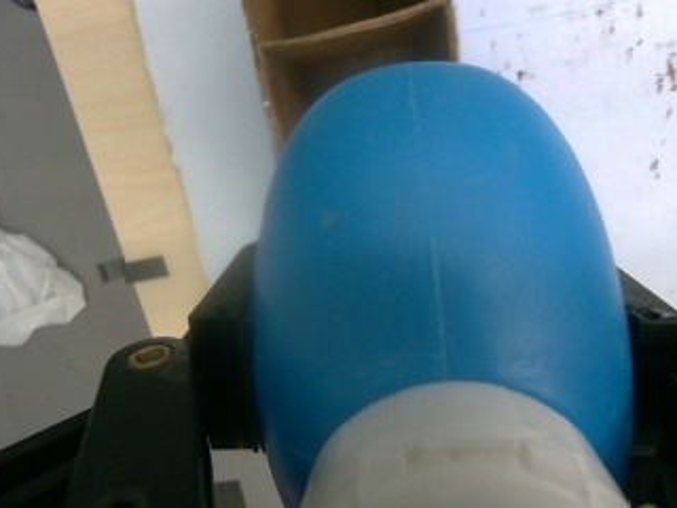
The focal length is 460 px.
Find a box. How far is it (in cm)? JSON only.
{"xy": [322, 39], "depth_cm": 22.3}
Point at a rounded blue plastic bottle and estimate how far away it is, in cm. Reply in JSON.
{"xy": [436, 269], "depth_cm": 6.7}
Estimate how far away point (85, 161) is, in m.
1.083
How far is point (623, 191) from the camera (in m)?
0.408
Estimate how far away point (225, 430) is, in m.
0.082
